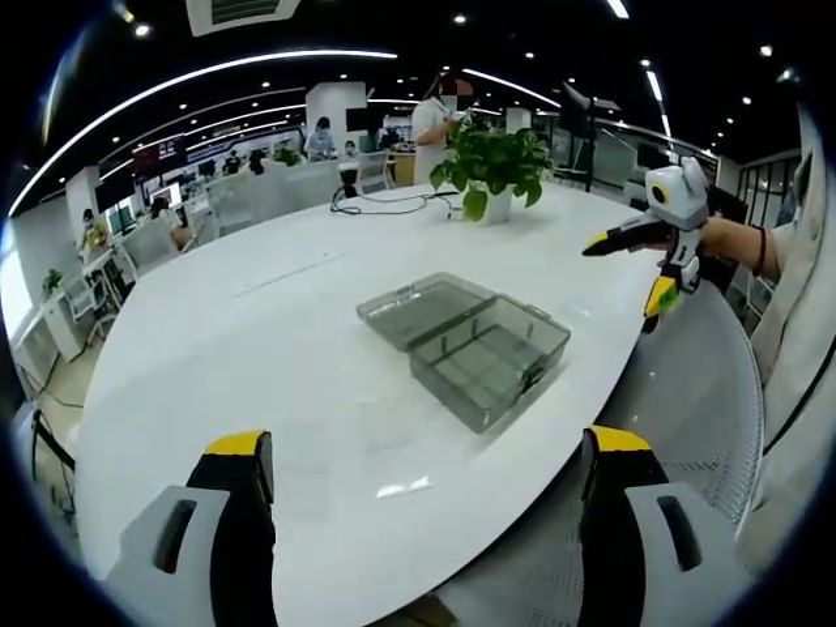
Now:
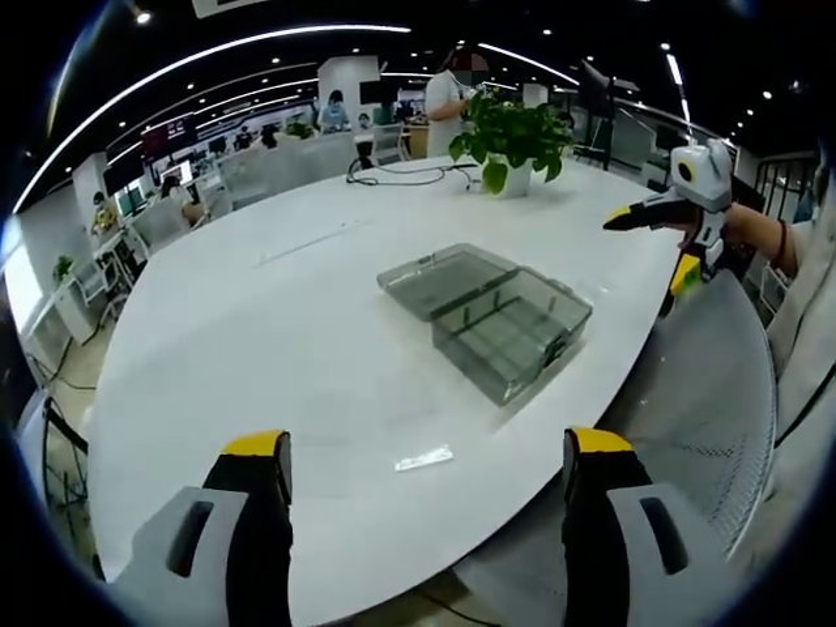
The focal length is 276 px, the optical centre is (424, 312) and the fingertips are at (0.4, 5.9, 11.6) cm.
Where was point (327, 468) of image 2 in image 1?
[309, 493]
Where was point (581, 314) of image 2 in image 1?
[560, 338]
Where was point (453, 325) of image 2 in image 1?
[430, 356]
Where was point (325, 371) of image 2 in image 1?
[306, 400]
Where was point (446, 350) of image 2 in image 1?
[423, 380]
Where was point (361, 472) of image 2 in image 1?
[342, 498]
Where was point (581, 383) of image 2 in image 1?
[562, 405]
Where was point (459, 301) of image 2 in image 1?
[436, 330]
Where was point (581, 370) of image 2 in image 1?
[562, 393]
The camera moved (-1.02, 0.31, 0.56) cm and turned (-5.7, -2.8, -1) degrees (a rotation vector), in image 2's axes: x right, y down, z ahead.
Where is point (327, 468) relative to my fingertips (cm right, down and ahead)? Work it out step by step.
In image 1: (309, 493)
Lens distortion: too large to triangulate
Depth: about 20.4 cm
Right of the camera: about -8.6 cm
Down from the camera: about 13.8 cm
From the fingertips = (right, down, depth) - fingertips = (-8.6, 13.8, 20.4) - (0.4, 5.9, 11.6) = (-9.0, 7.9, 8.8) cm
If I closed now, would that point be between the fingertips? no
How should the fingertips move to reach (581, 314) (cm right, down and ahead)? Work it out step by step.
In image 1: (560, 338)
Lens distortion: too large to triangulate
Depth: about 29.1 cm
Right of the camera: about 18.8 cm
Down from the camera: about 0.2 cm
From the fingertips = (right, down, depth) - fingertips = (18.8, 0.2, 29.1) - (0.4, 5.9, 11.6) = (18.4, -5.7, 17.5) cm
If I closed now, would that point be between the fingertips? no
